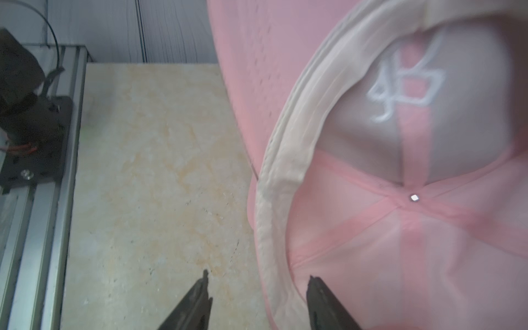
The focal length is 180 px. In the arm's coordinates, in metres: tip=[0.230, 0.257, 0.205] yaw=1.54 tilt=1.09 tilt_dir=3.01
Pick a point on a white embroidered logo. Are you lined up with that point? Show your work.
White embroidered logo: at (385, 92)
Going straight down, the gripper lands at: (234, 303)
Offset right in the picture: about 0.059 m
Offset up in the picture: about 0.083 m
Picture right, in the arm's axes = (cos(yaw), sin(yaw)) = (cos(1.54), sin(1.54)) = (0.031, 1.000)
Picture up, in the arm's axes = (-sin(yaw), cos(yaw)) = (-1.000, 0.031)
Move = offset right * picture right + offset up * picture up = 0.059 * (0.031, 1.000) + 0.083 * (-1.000, 0.031) = (-0.081, 0.062) m
Goal = tip + move = (0.230, 0.257) + (-0.081, 0.062) = (0.149, 0.319) m
Length of the move = sqrt((-0.081)^2 + 0.062^2) = 0.102 m
Lined up (within 0.02 m)? 0.102 >= 0.02, so no
